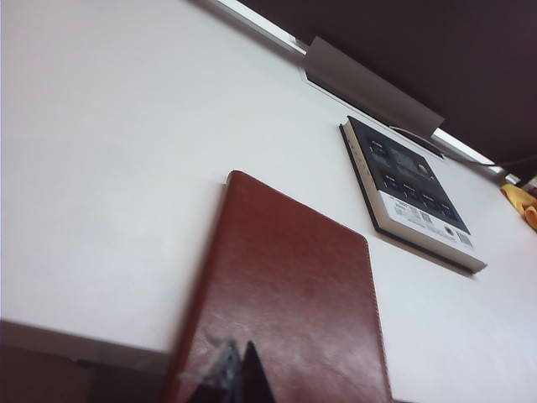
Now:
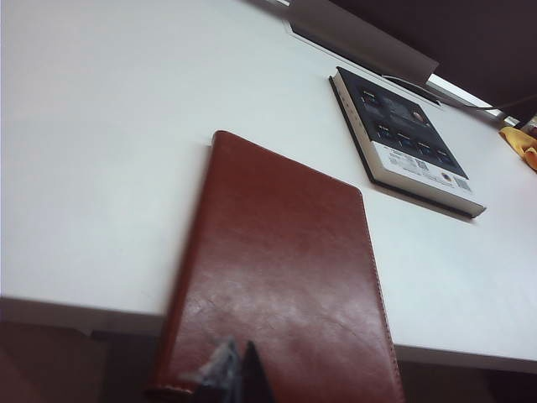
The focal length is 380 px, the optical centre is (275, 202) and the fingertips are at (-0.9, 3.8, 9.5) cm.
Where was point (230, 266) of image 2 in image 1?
[238, 308]
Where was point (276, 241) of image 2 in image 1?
[284, 285]
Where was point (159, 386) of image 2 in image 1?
out of view
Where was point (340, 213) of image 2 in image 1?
[346, 261]
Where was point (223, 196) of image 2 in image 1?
[235, 236]
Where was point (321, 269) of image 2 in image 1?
[326, 316]
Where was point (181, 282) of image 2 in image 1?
[189, 321]
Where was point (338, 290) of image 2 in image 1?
[342, 339]
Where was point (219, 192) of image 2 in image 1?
[232, 232]
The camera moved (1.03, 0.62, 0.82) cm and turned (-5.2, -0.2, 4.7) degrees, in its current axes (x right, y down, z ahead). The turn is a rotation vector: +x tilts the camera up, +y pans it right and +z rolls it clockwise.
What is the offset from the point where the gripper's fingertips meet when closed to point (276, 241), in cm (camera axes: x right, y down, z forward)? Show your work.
Same point in image 1: (284, 285)
Lens distortion: small, but the point shifts too little to triangulate reliably
Depth: about 26.6 cm
Right of the camera = (x - centre x) * depth / focal length = (276 - 275) * 26.6 / 380 = 0.1 cm
Down from the camera = (y - centre y) * depth / focal length = (241 - 202) * 26.6 / 380 = 2.7 cm
Offset = (right, down, depth) - fingertips = (0.1, 2.7, 26.6) - (-0.9, 3.8, 9.5) = (1.0, -1.1, 17.1) cm
Would the fingertips close on that exact spot? no
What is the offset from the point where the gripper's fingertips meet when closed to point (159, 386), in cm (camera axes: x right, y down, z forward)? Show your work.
Same point in image 1: out of view, so can't triangulate
Depth: about 17.1 cm
Right of the camera = (x - centre x) * depth / focal length = (159 - 275) * 17.1 / 380 = -5.2 cm
Down from the camera = (y - centre y) * depth / focal length = (386 - 202) * 17.1 / 380 = 8.3 cm
Offset = (right, down, depth) - fingertips = (-5.2, 8.3, 17.1) - (-0.9, 3.8, 9.5) = (-4.3, 4.5, 7.6) cm
Would the fingertips close on that exact spot? no
